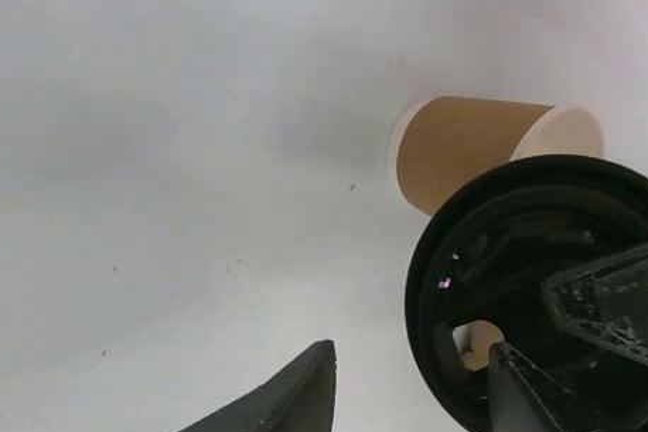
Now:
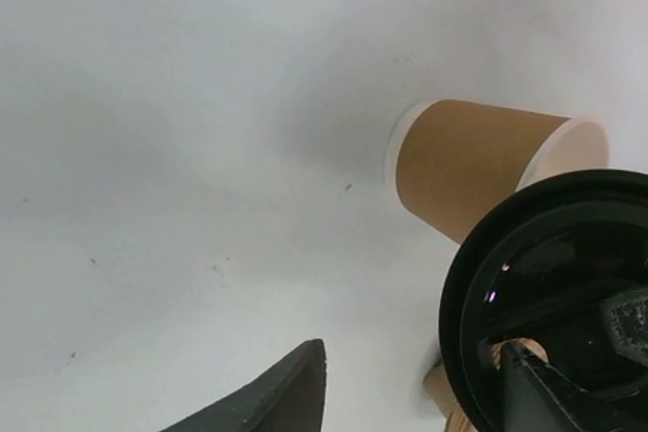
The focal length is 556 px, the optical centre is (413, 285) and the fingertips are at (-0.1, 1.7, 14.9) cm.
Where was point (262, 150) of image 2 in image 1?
[263, 157]
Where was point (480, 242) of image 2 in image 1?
[437, 232]
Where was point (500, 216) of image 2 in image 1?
[453, 205]
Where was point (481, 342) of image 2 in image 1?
[439, 326]
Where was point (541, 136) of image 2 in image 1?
[526, 126]
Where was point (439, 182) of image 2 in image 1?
[434, 176]
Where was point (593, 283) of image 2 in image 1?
[538, 265]
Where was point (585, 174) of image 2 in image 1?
[533, 161]
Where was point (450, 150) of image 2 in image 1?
[443, 145]
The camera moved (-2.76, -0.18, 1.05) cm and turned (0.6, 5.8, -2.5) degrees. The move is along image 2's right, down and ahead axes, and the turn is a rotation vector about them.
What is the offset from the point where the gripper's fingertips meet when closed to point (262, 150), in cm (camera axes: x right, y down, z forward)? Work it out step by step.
In image 1: (263, 157)
Lens distortion: small
Without the rotation = (263, 157) rotated by (-0.6, -5.8, 2.5) degrees = (207, 151)
Shift in x = 207 - 262 = -55 px
Pixels from centre = 207 - 413 = -206 px
Depth = (focal length * move right - pixels from centre * move ahead) / shift = (556 * (-2.76) - (-206) * 1.05) / (-55) = (-1534.56 - (-216.3)) / (-55) = -1318.26 / (-55) = 24.0 cm
Right of the camera = (x - centre x) * depth / focal length = (262 - 413) * 24.0 / 556 = -6.5 cm
Down from the camera = (y - centre y) * depth / focal length = (150 - 285) * 24.0 / 556 = -5.8 cm
Offset = (right, down, depth) - fingertips = (-6.5, -5.8, 24.0) - (-0.1, 1.7, 14.9) = (-6.4, -7.5, 9.1) cm
Is that point where the fingertips would close? no
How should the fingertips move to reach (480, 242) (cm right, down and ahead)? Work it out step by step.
In image 1: (437, 232)
Lens distortion: small
Without the rotation = (437, 232) rotated by (-0.6, -5.8, 2.5) degrees = (383, 238)
Shift in x = 383 - 480 = -97 px
Pixels from centre = 383 - 413 = -30 px
Depth = (focal length * move right - pixels from centre * move ahead) / shift = (556 * (-2.76) - (-30) * 1.05) / (-97) = (-1534.56 - (-31.5)) / (-97) = -1503.06 / (-97) = 15.5 cm
Right of the camera = (x - centre x) * depth / focal length = (480 - 413) * 15.5 / 556 = 1.9 cm
Down from the camera = (y - centre y) * depth / focal length = (242 - 285) * 15.5 / 556 = -1.2 cm
Offset = (right, down, depth) - fingertips = (1.9, -1.2, 15.5) - (-0.1, 1.7, 14.9) = (2.0, -2.9, 0.6) cm
Is that point where the fingertips would close? no
